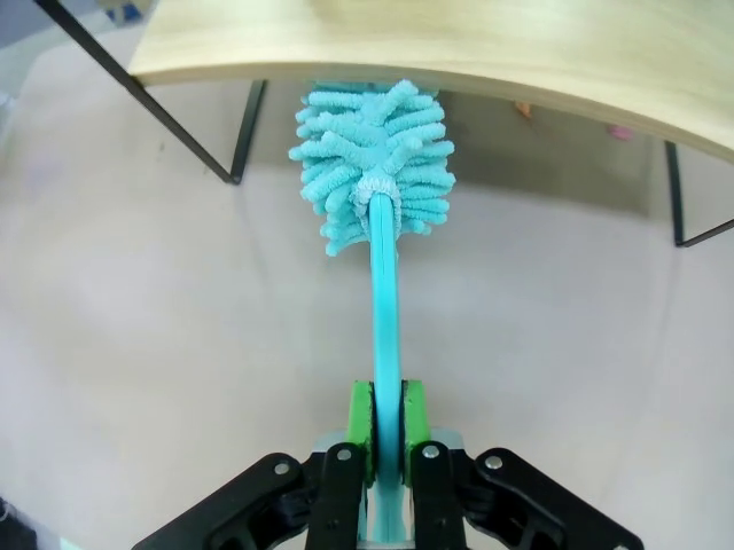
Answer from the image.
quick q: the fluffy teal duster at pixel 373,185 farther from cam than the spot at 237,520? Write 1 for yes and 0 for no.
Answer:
1
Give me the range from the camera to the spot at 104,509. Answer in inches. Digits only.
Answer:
12.1
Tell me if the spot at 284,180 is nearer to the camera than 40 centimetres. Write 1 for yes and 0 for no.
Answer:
1
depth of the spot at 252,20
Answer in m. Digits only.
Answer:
0.176
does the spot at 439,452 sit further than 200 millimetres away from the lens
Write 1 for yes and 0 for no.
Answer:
0
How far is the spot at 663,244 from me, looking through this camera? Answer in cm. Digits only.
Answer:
29.7
